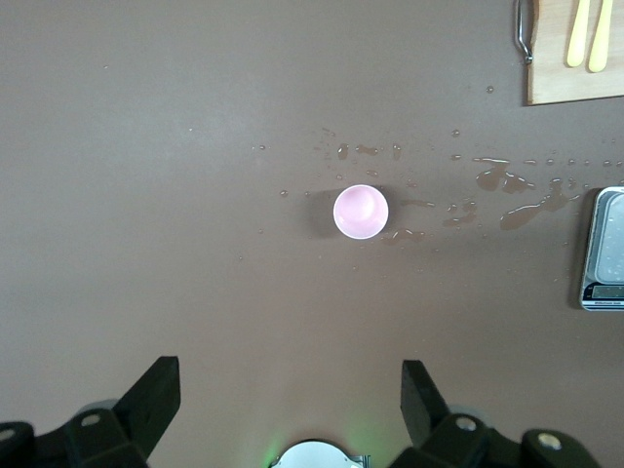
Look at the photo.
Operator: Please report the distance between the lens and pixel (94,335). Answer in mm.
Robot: 686 mm, roughly.
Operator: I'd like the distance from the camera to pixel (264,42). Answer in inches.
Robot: 22 in from the camera.
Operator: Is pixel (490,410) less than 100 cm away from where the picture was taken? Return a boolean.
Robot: true
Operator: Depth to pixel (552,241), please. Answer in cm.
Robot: 61 cm from the camera.
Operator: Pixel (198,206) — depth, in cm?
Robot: It's about 62 cm away.
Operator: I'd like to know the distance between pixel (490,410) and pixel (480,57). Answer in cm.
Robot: Just about 61 cm.
